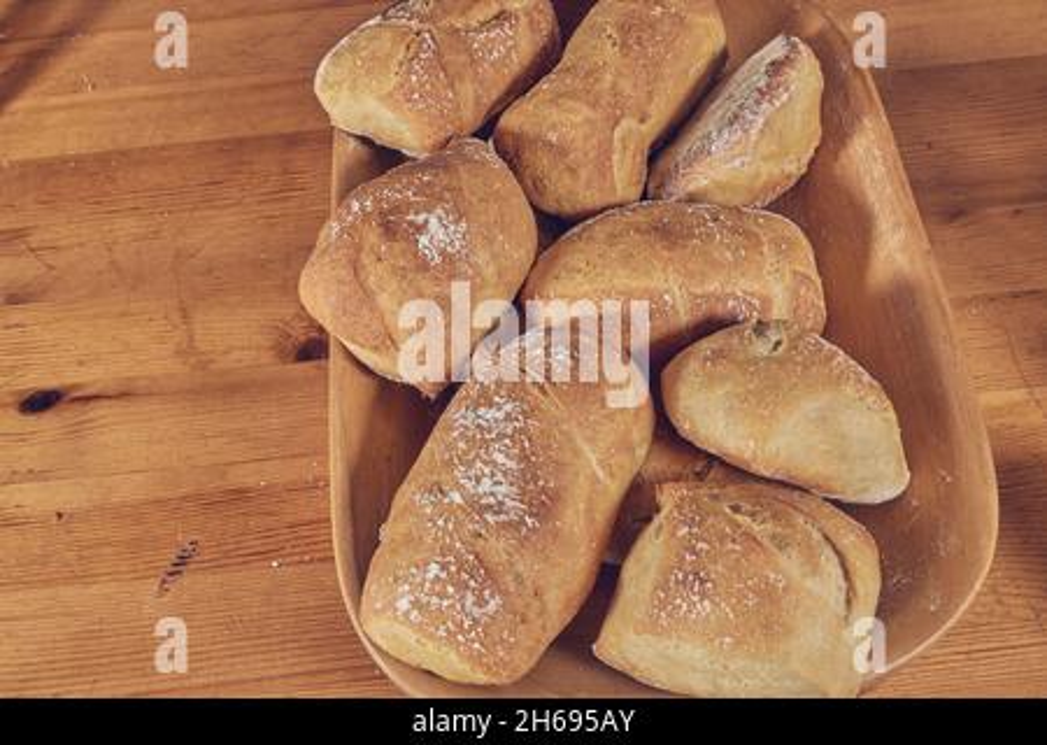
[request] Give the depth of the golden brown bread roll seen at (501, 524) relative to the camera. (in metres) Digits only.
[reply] 0.599
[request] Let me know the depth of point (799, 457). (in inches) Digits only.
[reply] 24.4
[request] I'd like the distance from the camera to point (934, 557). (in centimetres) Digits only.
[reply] 62.1
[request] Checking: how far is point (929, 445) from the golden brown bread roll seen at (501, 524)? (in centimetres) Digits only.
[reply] 15.7
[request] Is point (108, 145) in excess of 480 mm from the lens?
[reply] yep
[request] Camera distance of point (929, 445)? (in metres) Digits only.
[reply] 0.642
